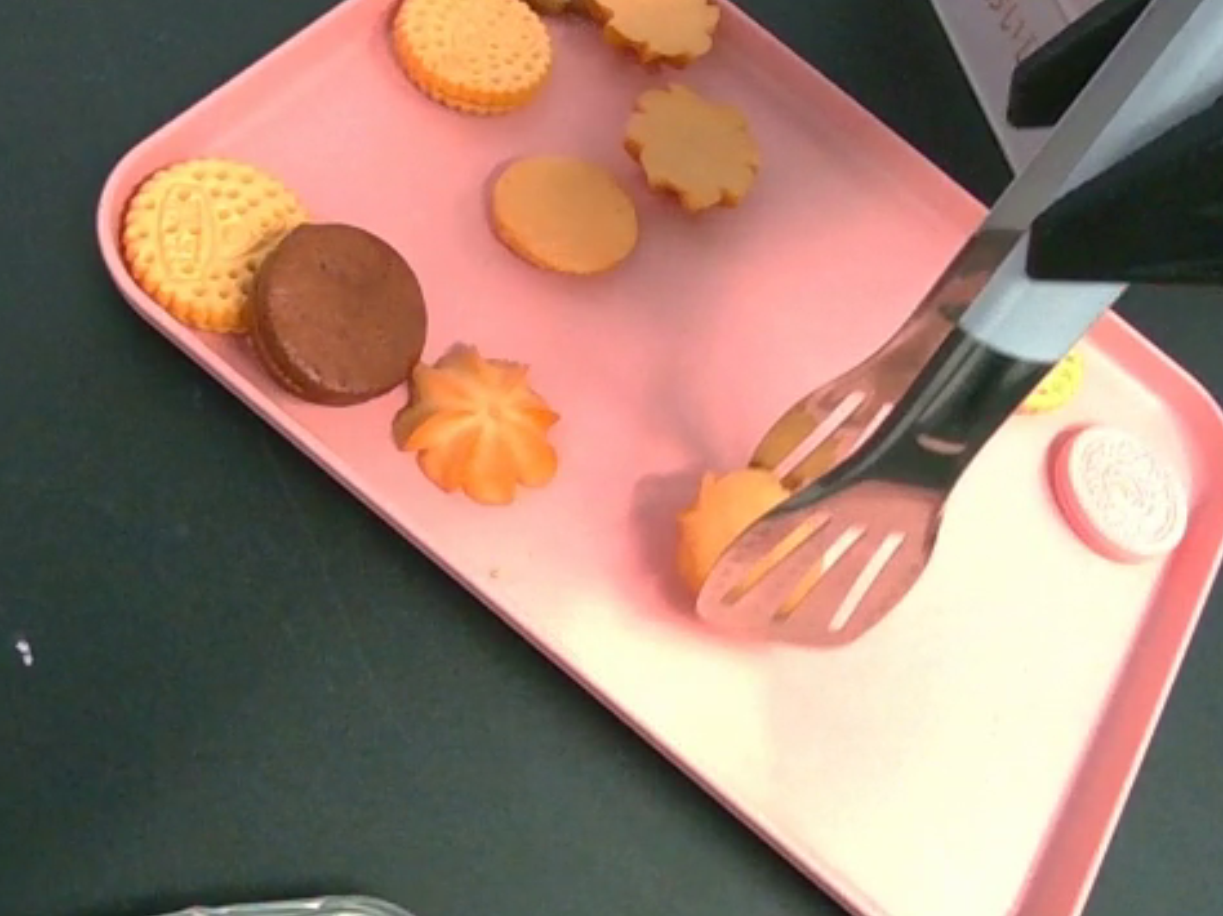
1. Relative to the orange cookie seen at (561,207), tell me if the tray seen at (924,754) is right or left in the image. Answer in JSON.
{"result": "right"}
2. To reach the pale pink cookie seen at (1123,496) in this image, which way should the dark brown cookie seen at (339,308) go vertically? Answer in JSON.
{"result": "down"}
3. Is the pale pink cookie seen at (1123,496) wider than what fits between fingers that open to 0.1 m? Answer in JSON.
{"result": false}
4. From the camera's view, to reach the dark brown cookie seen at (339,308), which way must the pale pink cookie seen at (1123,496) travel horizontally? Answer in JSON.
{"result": "left"}
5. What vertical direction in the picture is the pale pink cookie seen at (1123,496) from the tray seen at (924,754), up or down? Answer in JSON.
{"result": "up"}
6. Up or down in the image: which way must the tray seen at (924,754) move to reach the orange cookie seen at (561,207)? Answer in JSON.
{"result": "up"}
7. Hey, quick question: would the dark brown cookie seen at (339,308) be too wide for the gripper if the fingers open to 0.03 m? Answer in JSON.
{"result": true}
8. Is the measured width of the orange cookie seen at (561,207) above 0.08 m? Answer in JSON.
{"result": false}
